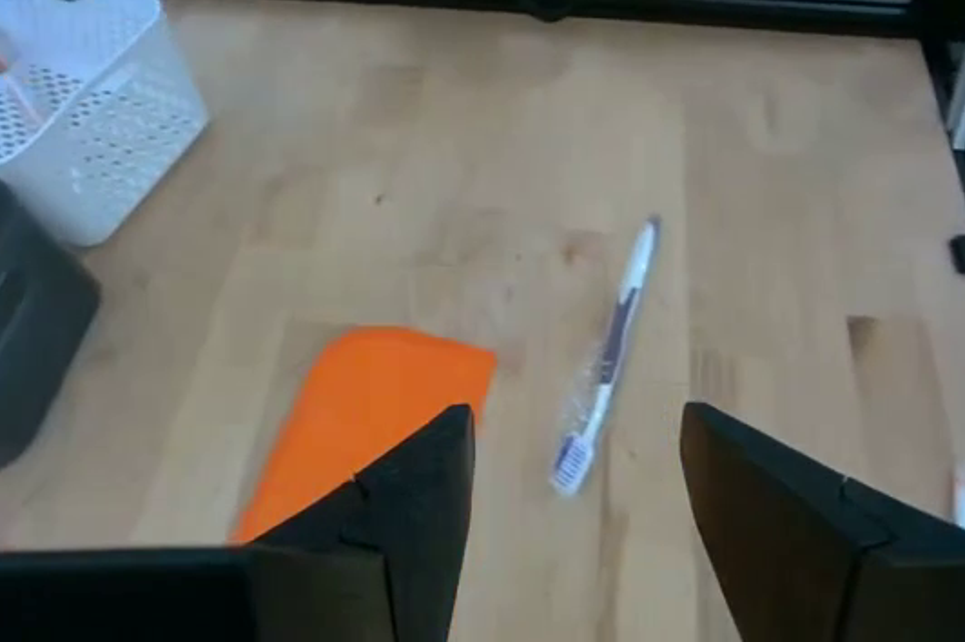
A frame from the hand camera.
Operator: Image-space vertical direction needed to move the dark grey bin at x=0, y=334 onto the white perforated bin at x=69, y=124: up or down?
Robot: Up
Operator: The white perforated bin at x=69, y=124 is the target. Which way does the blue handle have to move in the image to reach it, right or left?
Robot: Left
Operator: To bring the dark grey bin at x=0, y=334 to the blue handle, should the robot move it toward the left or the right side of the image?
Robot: Right
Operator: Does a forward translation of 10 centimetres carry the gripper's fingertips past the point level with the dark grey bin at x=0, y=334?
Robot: No
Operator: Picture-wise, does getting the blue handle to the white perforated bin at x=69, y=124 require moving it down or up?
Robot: Up
